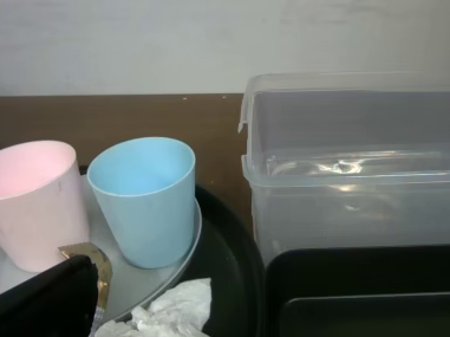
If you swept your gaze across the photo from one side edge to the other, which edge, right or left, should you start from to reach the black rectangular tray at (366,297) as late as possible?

left

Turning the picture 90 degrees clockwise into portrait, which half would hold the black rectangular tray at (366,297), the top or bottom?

bottom

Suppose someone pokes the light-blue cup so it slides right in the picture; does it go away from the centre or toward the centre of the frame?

toward the centre

